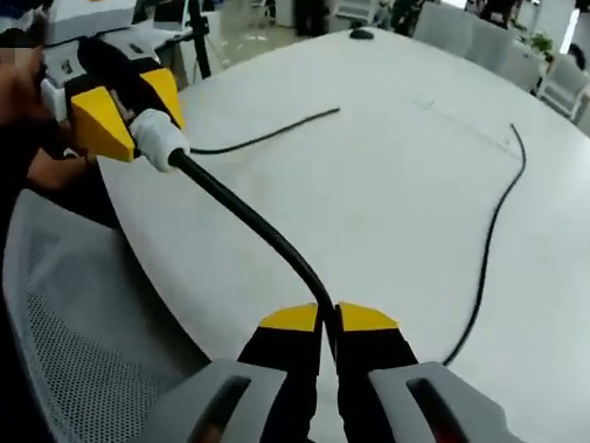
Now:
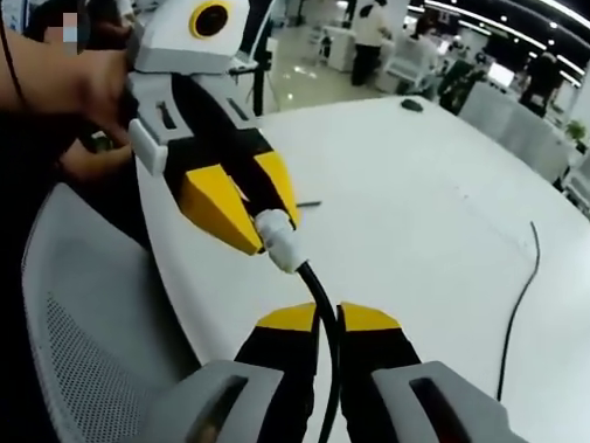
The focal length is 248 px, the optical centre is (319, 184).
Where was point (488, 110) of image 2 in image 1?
[447, 31]
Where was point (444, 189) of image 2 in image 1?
[407, 103]
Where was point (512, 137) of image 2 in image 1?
[476, 54]
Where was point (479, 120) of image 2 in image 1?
[438, 42]
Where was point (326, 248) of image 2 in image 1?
[288, 178]
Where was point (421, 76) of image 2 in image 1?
[372, 13]
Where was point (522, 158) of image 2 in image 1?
[490, 69]
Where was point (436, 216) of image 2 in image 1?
[402, 128]
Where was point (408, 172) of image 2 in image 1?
[365, 93]
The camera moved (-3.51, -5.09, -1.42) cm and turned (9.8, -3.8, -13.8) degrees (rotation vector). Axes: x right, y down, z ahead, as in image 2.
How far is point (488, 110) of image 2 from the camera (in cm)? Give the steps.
In image 1: (447, 31)
Lens distortion: too large to triangulate
Depth ≈ 90.4 cm
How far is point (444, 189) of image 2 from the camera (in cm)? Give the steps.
In image 1: (407, 103)
Lens distortion: too large to triangulate
Depth ≈ 52.2 cm
